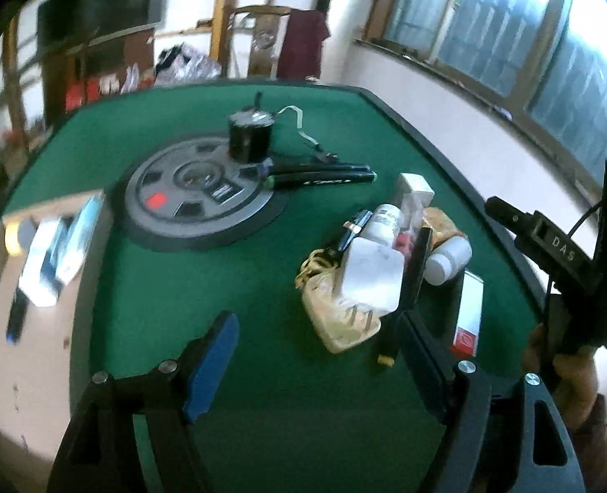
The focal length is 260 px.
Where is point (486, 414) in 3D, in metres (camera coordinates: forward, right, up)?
(0.044, 0.049, -0.046)

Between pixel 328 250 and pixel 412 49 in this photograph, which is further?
pixel 412 49

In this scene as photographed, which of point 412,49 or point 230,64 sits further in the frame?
point 230,64

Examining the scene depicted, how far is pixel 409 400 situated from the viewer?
0.546 feet

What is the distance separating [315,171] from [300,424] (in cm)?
27.0

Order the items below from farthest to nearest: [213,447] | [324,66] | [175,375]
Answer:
[324,66] → [213,447] → [175,375]

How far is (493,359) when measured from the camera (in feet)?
0.628

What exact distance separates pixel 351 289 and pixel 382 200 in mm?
180

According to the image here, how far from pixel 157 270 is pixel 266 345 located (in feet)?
0.390

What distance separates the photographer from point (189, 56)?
1206 millimetres

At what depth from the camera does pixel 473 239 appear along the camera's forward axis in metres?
0.302

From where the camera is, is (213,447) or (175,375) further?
(213,447)

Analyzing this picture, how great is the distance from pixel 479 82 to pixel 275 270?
135.1 centimetres

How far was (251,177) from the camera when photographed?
0.299 meters

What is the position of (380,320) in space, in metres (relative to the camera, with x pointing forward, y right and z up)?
(0.203, 0.065, -0.063)

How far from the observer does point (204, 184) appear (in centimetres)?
27.9

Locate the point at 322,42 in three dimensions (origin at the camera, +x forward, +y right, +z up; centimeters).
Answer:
(91.4, 7.6, 95.4)

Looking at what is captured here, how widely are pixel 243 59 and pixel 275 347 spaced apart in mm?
2142

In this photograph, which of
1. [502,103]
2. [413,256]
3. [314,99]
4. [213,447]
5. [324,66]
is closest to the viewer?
[213,447]

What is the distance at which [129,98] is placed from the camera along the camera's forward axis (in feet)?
1.460

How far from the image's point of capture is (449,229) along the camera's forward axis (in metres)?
0.256

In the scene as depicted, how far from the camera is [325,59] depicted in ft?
4.929

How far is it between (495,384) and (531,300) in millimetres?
323
